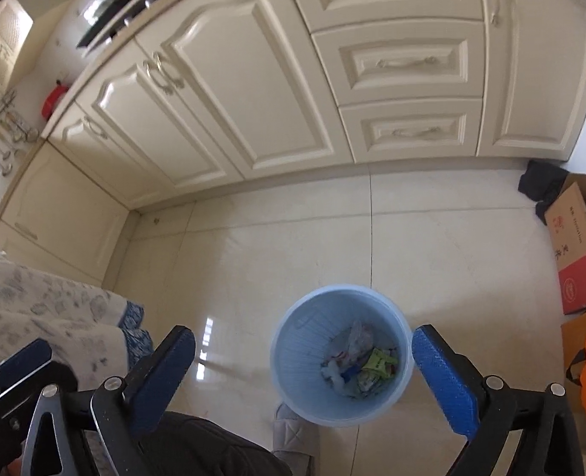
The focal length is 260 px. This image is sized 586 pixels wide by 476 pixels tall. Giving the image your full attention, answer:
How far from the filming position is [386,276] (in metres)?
0.677

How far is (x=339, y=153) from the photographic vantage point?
2.549ft

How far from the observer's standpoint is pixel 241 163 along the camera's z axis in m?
0.875

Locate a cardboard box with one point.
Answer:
(575, 244)

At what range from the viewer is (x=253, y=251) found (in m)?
0.879

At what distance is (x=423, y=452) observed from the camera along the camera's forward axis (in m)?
0.411

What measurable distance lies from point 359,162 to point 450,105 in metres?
0.345

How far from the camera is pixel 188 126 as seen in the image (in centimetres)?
73.3

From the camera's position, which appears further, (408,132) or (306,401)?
(408,132)

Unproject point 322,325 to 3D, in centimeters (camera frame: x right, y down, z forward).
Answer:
(6.5, 19.4, 56.2)

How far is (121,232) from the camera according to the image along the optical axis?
1.189 m

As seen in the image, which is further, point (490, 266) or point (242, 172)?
point (242, 172)

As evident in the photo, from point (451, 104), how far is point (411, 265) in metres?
0.454

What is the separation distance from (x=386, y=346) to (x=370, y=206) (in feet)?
1.401

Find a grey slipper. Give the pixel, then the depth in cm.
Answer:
(296, 444), 47.4 cm

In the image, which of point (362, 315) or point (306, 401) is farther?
point (362, 315)

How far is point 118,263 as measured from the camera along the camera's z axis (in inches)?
46.03

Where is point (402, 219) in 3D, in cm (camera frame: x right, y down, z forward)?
(32.6, -5.8, 73.5)

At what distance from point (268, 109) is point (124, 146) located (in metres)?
0.590
